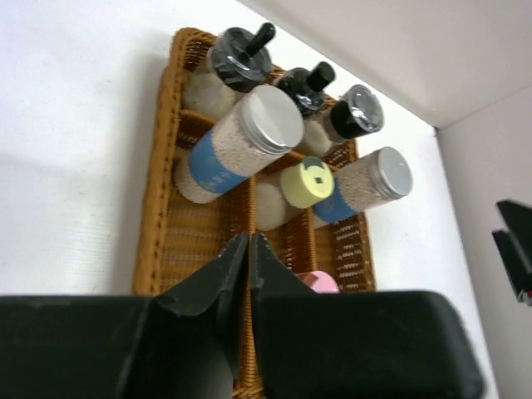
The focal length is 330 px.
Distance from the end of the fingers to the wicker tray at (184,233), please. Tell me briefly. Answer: About 21.2 cm.
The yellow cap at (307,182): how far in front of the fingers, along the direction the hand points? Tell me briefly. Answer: Around 14.0 cm forward.
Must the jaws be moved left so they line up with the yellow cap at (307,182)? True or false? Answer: false
